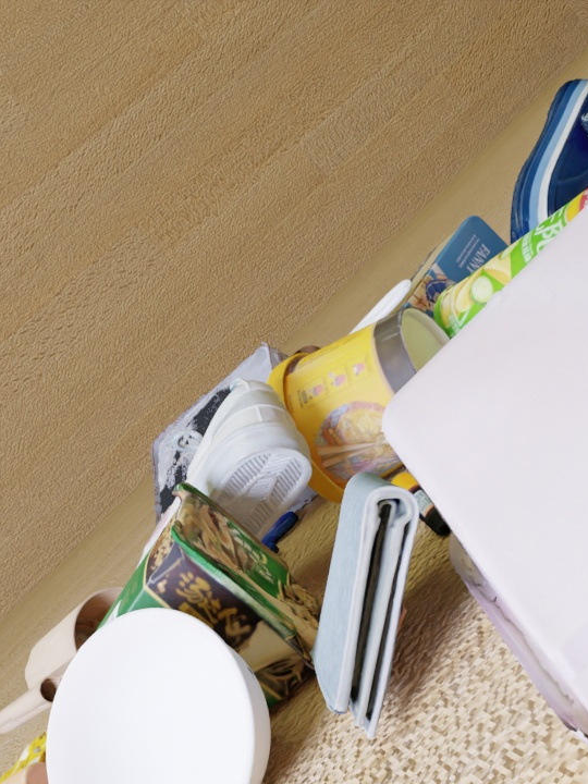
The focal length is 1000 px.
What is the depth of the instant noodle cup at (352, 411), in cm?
72.4
